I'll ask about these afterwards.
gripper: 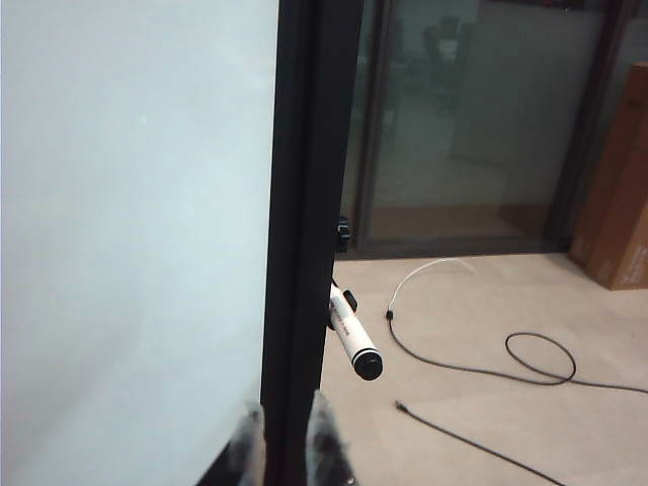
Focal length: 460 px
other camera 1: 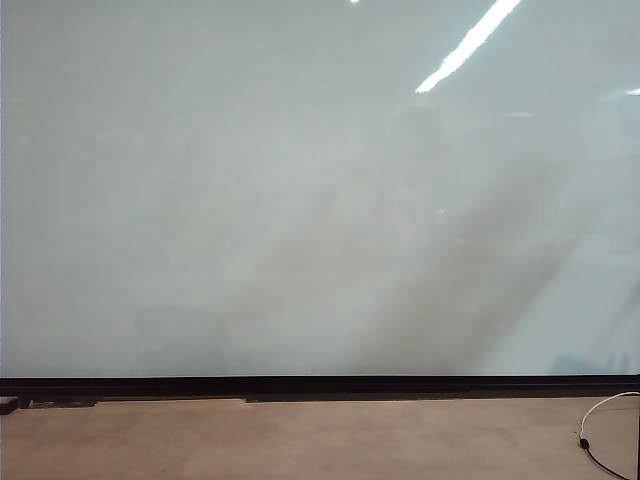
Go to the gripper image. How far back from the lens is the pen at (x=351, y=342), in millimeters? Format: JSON {"value_mm": 247}
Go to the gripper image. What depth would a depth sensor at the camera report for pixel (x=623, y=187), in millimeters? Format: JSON {"value_mm": 2110}
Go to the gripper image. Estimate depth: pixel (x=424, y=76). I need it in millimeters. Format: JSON {"value_mm": 1914}
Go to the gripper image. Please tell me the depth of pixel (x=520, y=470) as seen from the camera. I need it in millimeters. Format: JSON {"value_mm": 1193}
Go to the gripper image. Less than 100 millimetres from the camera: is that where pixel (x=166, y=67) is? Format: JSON {"value": false}
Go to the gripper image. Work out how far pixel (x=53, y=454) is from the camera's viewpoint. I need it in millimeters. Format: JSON {"value_mm": 285}
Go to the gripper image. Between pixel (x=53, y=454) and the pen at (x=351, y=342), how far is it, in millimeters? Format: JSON {"value_mm": 202}
